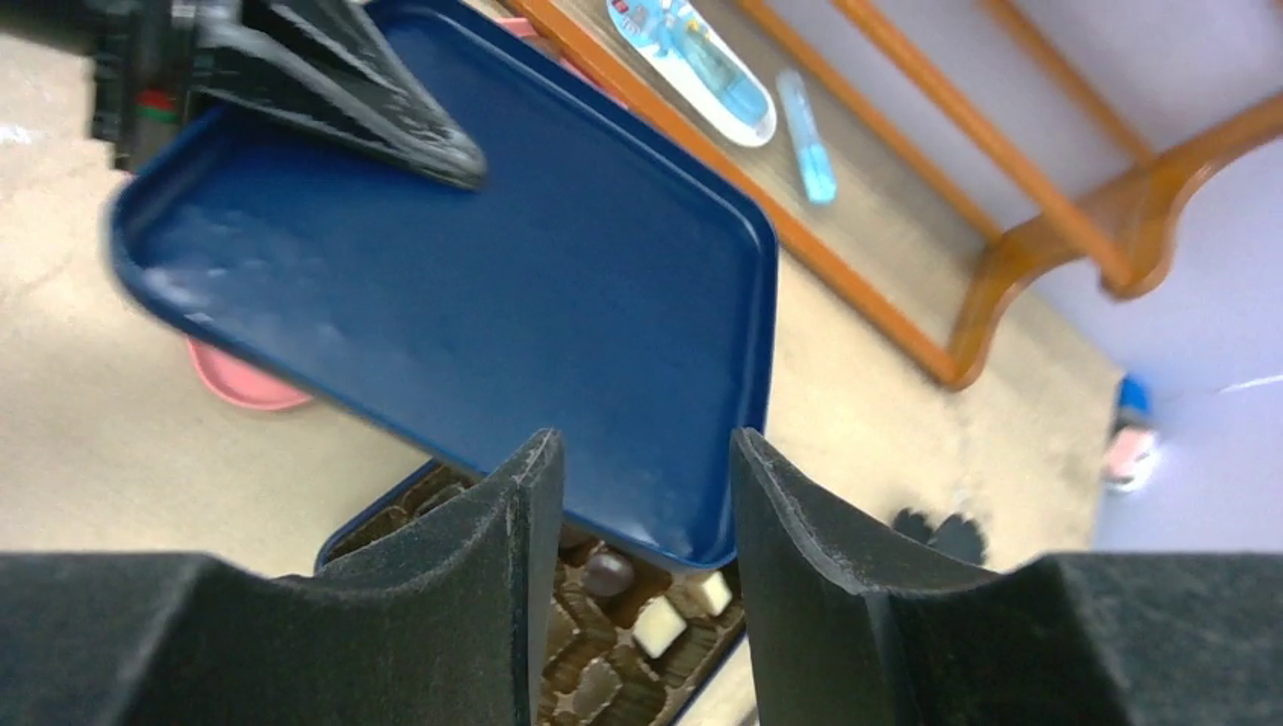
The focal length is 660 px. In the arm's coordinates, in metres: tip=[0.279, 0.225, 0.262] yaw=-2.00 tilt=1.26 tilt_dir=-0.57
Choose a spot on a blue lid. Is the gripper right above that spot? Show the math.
Blue lid: at (531, 303)
Spot straight below the gripper: (587, 473)
Error right in the image: about -0.017 m
Error up in the image: about 0.056 m
Image right, in the arm's axes = (cos(yaw), sin(yaw)) = (cos(-2.00), sin(-2.00)) = (-0.416, -0.909)
Image up, in the arm's axes = (-sin(yaw), cos(yaw)) = (0.909, -0.416)
Move = error right * image right + error up * image up = -0.017 * (-0.416, -0.909) + 0.056 * (0.909, -0.416) = (0.058, -0.008) m
Target = tip + move = (0.279, 0.225) + (0.058, -0.008) = (0.337, 0.217) m
Distance to move = sqrt(0.058^2 + (-0.008)^2) = 0.059 m
Lined up (within 0.02 m)? 0.059 >= 0.02, so no
